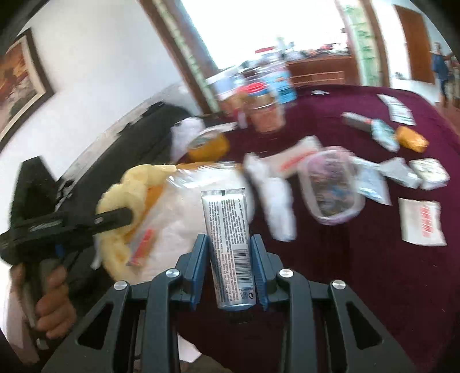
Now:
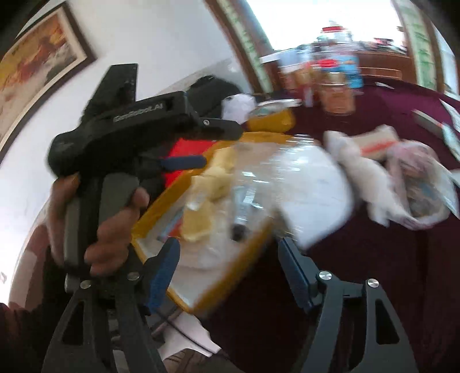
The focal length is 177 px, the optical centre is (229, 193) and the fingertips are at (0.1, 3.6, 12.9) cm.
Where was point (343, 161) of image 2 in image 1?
[254, 184]
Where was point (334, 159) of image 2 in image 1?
[247, 183]
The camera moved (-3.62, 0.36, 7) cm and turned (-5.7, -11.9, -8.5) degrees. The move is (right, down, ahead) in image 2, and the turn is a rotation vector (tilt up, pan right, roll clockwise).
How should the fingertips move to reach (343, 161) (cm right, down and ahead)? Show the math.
In image 1: (254, 184)
Lens distortion: too large to triangulate
Depth by eye ≈ 20.7 cm
Right of the camera ≈ 15.9 cm
Down from the camera ≈ -4.3 cm
From the fingertips = (right, down, depth) − fingertips = (15.9, -4.3, 20.7) − (0.1, 3.6, 12.9) = (15.8, -7.9, 7.8) cm
If I closed now, would that point be between the fingertips? no
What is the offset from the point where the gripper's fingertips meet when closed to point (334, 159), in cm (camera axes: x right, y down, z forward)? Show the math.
In image 1: (247, 183)
Lens distortion: too large to triangulate
Depth by eye ≈ 21.7 cm
Right of the camera ≈ 15.0 cm
Down from the camera ≈ -4.8 cm
From the fingertips = (right, down, depth) − fingertips = (15.0, -4.8, 21.7) − (0.1, 3.6, 12.9) = (14.9, -8.4, 8.8) cm
If I closed now, would that point be between the fingertips? no
